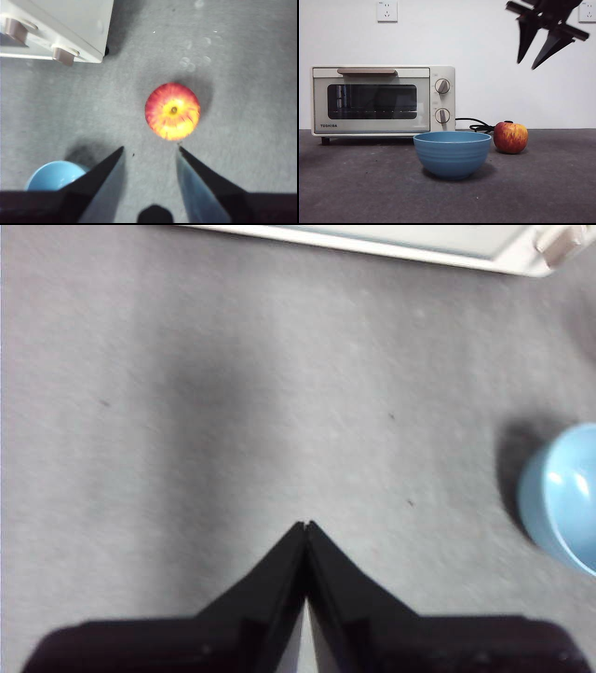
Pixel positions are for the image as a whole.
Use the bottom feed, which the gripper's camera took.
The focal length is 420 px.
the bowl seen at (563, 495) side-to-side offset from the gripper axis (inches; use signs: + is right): 8.9
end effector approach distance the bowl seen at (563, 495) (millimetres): 230
